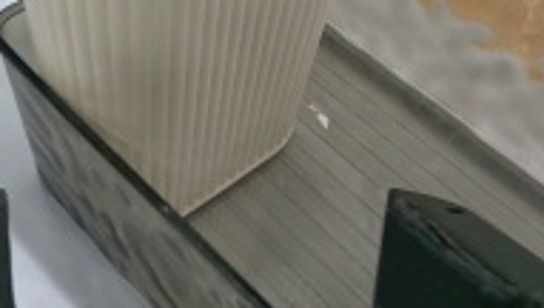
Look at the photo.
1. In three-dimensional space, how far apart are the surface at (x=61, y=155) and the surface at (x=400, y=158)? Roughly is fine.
approx. 0.14 m
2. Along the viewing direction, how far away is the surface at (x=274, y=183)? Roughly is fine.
approx. 0.24 m
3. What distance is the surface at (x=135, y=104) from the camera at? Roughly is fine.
approx. 0.16 m
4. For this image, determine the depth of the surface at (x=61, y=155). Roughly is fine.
approx. 0.18 m
